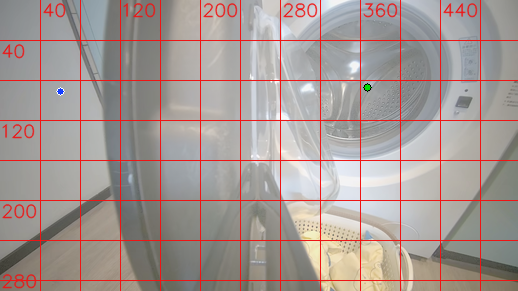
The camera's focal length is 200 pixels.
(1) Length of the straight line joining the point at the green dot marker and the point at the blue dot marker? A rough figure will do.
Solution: 1.00m.
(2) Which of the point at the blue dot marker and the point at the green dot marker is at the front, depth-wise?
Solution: The point at the green dot marker.
